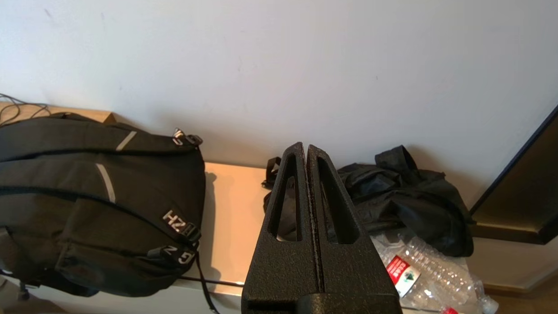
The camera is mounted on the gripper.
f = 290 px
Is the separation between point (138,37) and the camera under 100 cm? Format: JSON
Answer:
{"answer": true}
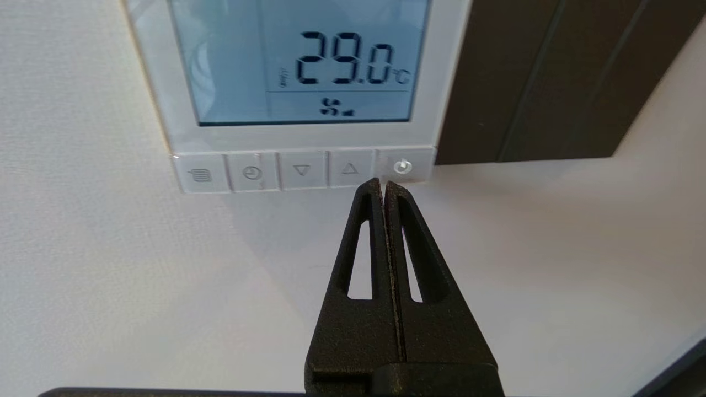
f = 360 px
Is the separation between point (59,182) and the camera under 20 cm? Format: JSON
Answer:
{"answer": true}
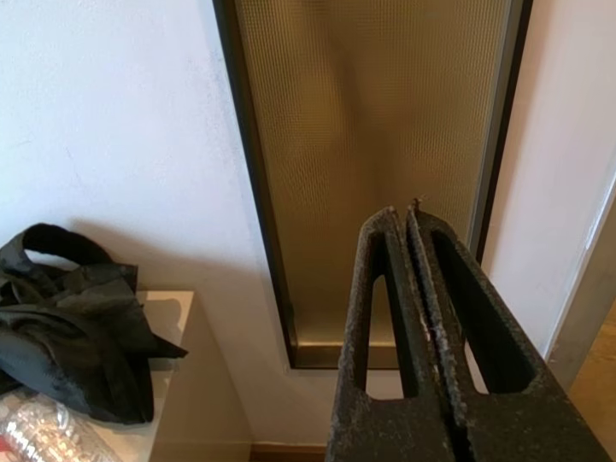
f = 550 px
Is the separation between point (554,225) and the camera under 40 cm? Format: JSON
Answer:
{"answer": false}
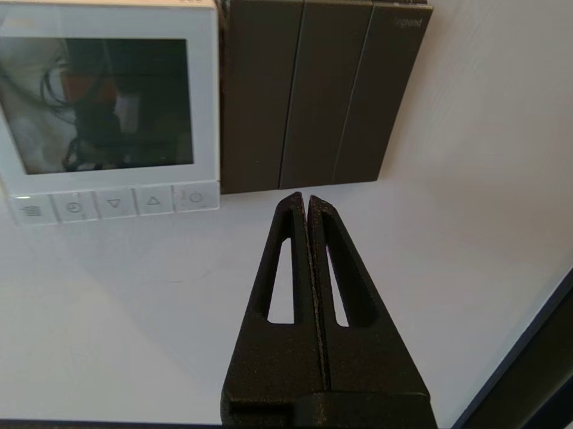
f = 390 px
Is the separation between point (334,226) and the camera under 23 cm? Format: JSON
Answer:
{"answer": true}
